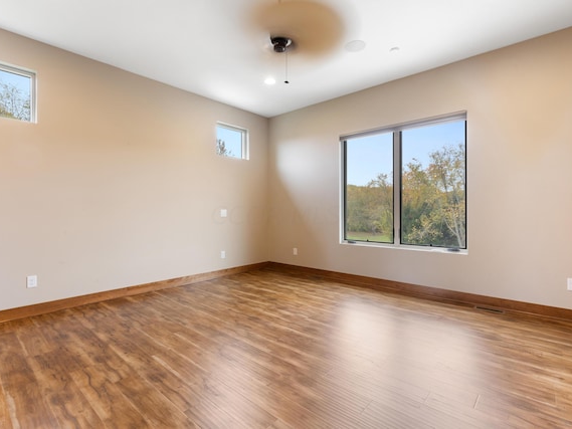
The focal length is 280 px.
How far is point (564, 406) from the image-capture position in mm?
1666

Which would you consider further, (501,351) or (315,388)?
(501,351)

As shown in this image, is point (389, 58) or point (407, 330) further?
point (389, 58)

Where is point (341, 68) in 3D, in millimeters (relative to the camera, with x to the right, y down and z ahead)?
(702, -1874, 3674)

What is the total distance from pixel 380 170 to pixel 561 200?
6.64 ft

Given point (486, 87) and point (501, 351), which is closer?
point (501, 351)

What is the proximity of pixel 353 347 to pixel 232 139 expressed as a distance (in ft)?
13.3

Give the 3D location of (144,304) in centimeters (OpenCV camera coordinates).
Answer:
(-173, 110, 338)

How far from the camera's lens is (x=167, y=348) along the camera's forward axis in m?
2.29

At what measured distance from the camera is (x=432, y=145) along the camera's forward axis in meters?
3.90

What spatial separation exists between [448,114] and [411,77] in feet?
2.41

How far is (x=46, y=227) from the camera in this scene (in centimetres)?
304

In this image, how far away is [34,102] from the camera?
301cm

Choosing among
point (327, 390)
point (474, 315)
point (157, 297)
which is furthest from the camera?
point (157, 297)

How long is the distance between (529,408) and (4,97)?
5038mm

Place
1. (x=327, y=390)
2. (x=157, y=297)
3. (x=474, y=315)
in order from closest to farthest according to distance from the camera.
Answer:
1. (x=327, y=390)
2. (x=474, y=315)
3. (x=157, y=297)

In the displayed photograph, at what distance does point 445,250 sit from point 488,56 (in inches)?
91.9

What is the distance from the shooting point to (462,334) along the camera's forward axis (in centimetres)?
263

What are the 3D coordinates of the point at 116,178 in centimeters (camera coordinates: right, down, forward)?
(-222, -47, 361)

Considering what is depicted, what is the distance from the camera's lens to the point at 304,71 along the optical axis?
3724 millimetres

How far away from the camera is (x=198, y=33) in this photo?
289 cm

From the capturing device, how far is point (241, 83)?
4075 mm

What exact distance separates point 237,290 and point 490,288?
3115 millimetres
